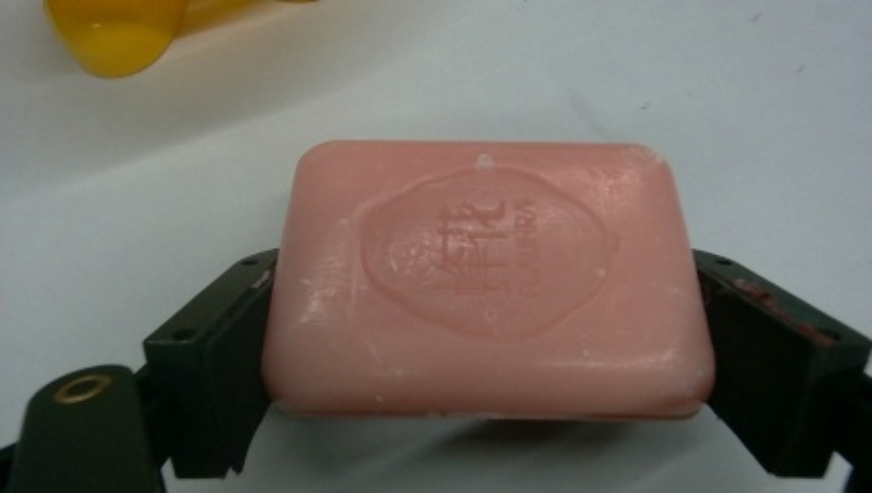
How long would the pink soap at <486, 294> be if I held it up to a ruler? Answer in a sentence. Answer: It's 2.8 inches long.
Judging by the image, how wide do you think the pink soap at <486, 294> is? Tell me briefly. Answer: Somewhere near 1.8 inches.
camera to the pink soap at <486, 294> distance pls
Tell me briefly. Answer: Approximately 2.8 inches.
